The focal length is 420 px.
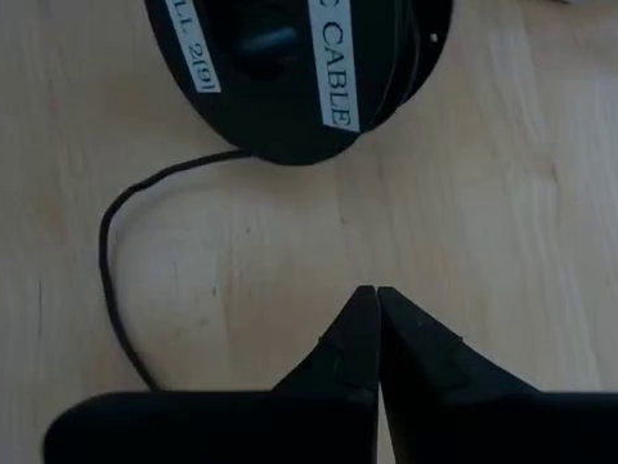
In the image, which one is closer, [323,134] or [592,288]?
[323,134]

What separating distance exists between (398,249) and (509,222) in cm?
4.4

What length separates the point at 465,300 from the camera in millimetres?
144

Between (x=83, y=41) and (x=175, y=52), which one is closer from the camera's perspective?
(x=175, y=52)

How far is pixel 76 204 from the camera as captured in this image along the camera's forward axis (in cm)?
13.4

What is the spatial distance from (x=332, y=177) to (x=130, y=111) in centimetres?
7.0

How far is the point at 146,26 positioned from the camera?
0.471 ft

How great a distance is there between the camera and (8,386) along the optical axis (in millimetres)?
125

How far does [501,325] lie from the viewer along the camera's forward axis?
0.144m

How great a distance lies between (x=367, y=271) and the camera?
14.1cm

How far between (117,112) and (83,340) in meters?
0.072

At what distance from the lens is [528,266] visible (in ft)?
0.487

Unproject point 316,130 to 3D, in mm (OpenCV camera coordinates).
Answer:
(2, -26, 108)

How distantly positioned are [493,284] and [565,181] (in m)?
0.051

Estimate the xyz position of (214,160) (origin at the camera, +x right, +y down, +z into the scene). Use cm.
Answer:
(-3.1, -2.4, 14.0)

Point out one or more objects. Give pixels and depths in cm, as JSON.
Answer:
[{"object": "white label", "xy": [334, 65], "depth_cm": 9.3}]

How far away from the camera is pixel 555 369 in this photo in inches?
5.69

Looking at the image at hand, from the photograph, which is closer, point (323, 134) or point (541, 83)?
point (323, 134)
